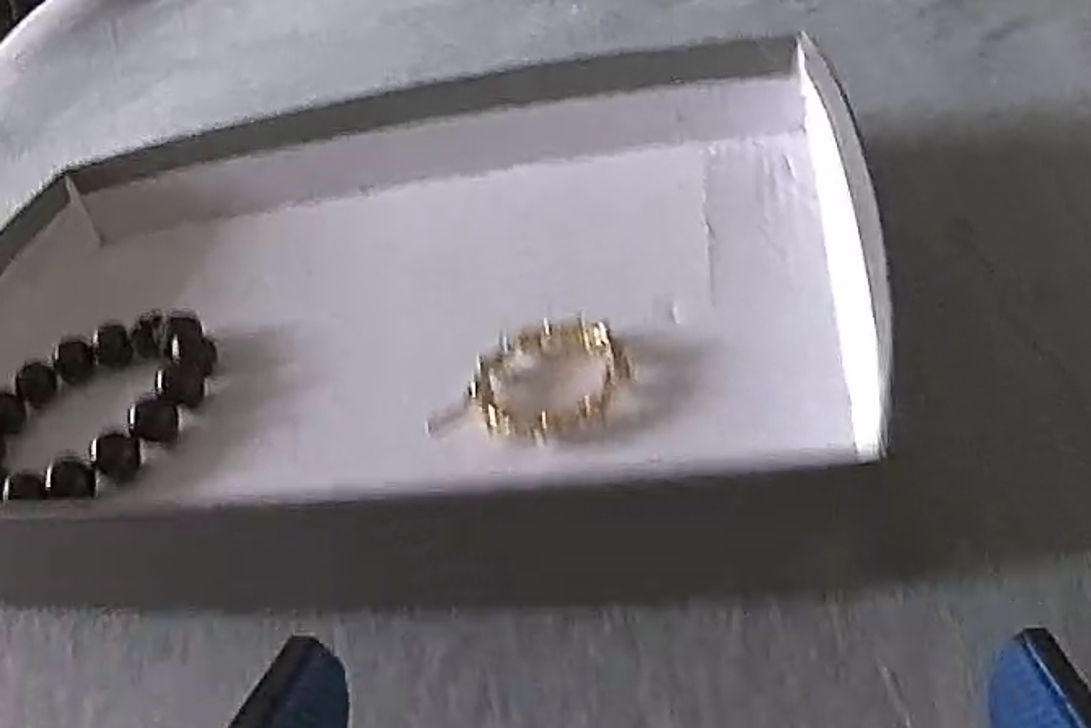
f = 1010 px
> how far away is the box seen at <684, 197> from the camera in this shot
The box seen at <684, 197> lies at roughly 302 millimeters from the camera.
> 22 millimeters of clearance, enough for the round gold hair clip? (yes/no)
No
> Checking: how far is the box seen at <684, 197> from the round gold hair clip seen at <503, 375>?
From the box seen at <684, 197> to the round gold hair clip seen at <503, 375> it is 91 millimeters.
